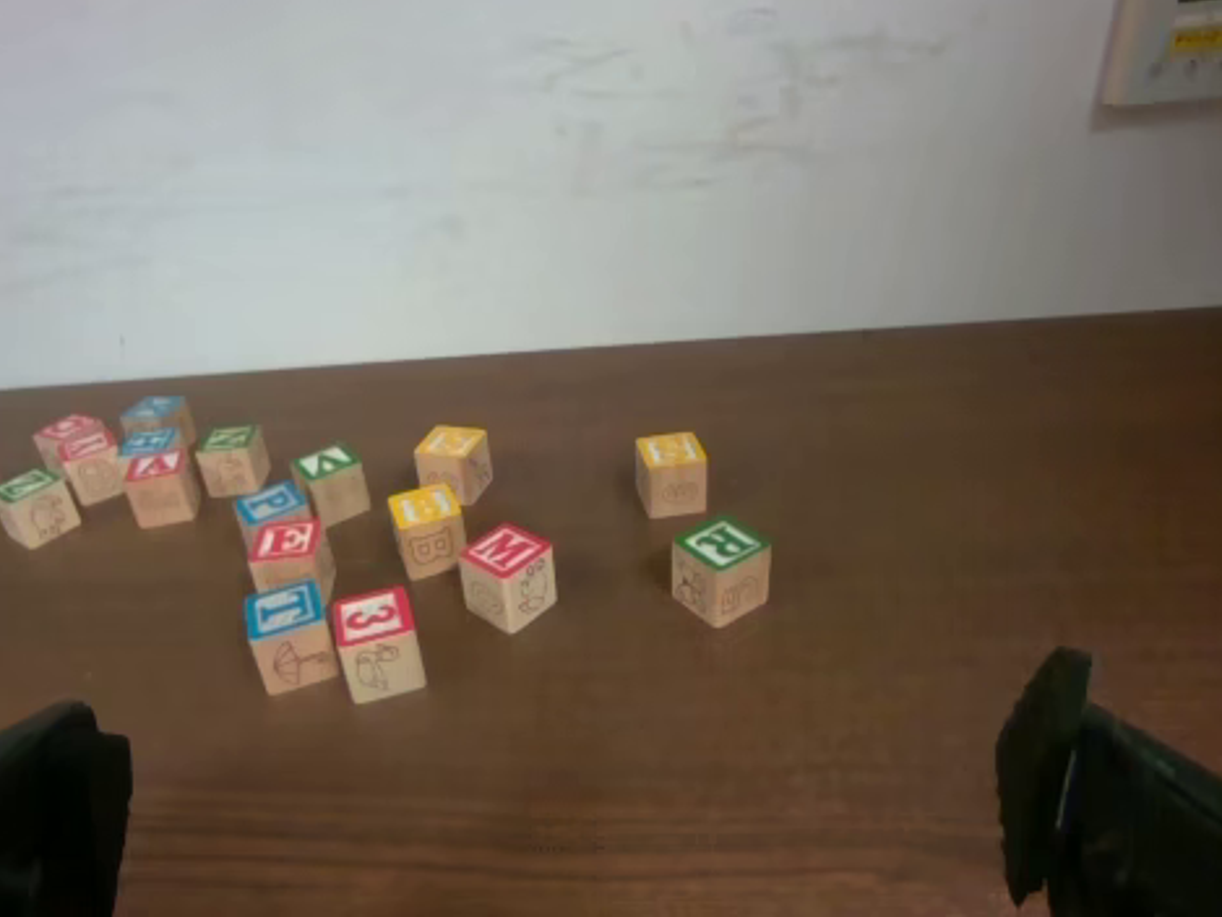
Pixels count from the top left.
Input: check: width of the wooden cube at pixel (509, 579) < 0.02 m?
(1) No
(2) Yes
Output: 1
